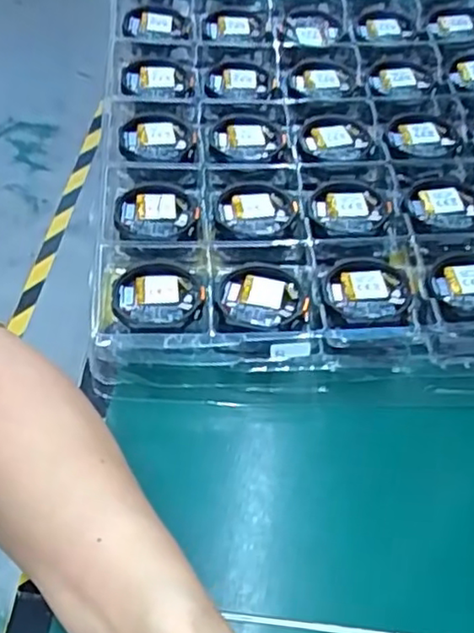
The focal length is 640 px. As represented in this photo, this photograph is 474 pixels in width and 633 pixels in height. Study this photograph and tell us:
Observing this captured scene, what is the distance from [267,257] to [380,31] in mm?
275

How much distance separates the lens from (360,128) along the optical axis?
47.1cm

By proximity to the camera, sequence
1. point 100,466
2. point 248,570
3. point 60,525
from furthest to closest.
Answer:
point 248,570 → point 100,466 → point 60,525

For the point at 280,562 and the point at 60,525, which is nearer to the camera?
the point at 60,525

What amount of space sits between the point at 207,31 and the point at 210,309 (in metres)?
0.281

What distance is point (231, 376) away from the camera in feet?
1.089

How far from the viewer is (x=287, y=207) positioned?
0.412 m

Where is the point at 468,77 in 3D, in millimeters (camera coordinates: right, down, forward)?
(169, -166, 530)

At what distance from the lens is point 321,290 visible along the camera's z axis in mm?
363

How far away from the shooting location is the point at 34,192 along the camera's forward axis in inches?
70.91

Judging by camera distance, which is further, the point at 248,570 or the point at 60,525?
the point at 248,570

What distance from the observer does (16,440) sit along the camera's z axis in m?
0.257

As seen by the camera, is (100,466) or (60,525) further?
(100,466)

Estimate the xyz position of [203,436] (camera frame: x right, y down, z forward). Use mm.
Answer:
(-19, 70, 360)

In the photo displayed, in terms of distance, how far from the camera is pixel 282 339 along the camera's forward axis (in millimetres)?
327

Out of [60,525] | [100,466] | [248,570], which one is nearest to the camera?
[60,525]

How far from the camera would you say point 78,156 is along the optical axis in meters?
1.944

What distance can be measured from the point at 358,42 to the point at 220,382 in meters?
0.332

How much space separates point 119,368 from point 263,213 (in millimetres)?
141

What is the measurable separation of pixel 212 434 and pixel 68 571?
0.146m

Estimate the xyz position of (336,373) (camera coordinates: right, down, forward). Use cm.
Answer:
(5.0, 3.2, 33.5)

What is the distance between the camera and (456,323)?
34.4cm

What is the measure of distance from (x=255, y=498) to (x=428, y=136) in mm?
289
